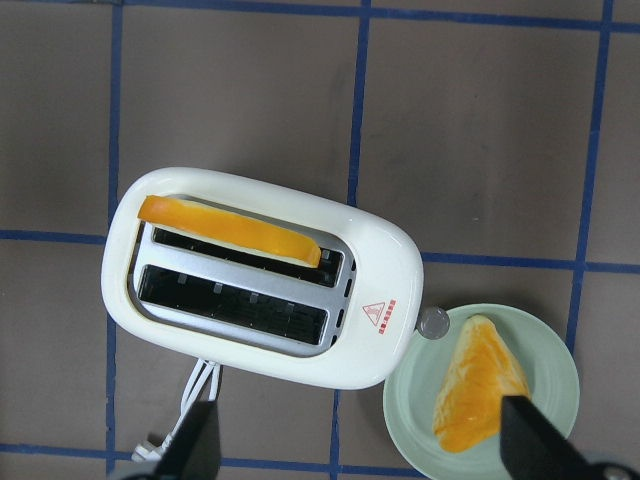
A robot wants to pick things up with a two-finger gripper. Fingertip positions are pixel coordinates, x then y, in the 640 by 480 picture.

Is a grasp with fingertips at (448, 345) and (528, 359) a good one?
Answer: Yes

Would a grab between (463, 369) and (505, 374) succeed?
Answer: No

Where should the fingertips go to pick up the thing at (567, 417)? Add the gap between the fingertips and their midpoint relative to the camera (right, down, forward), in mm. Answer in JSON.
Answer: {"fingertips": [[440, 370], [529, 373]], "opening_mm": 90, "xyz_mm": [165, 132, 469]}

